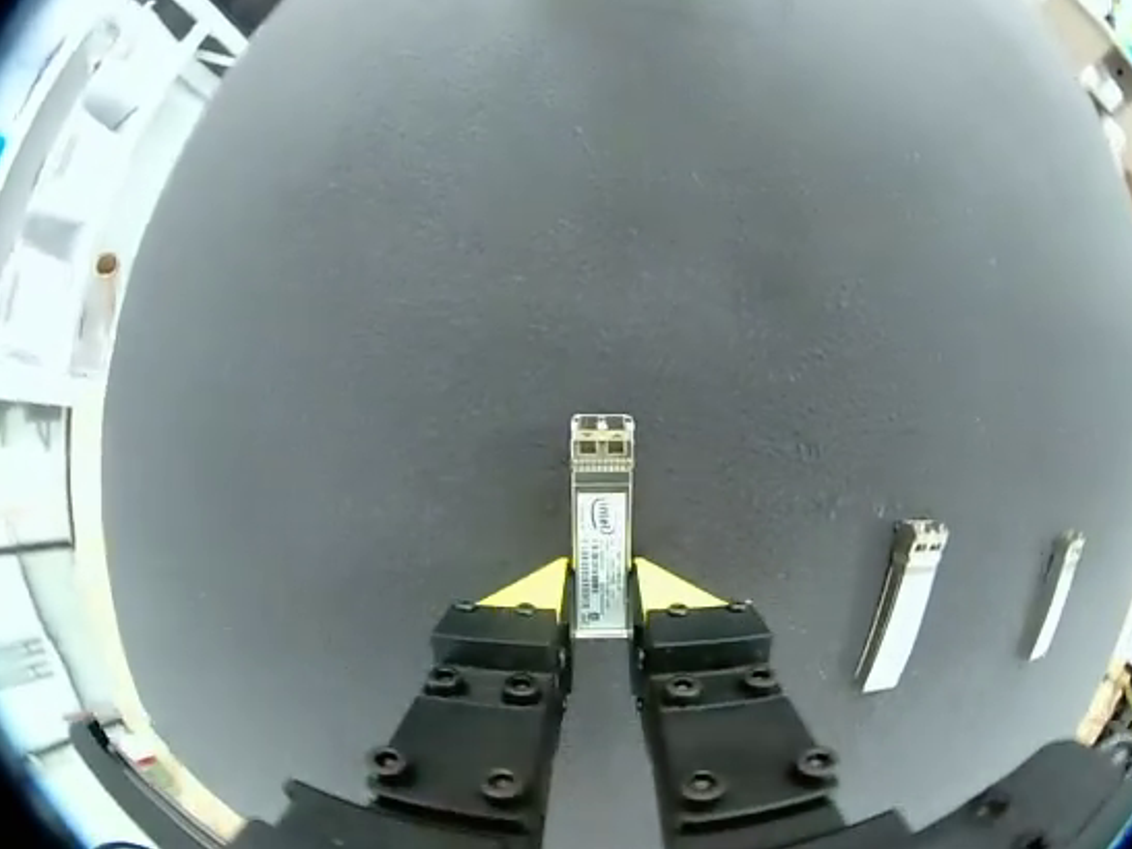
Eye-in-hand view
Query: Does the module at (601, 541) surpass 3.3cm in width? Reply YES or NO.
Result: NO.
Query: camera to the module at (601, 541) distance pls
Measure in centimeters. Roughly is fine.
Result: 10
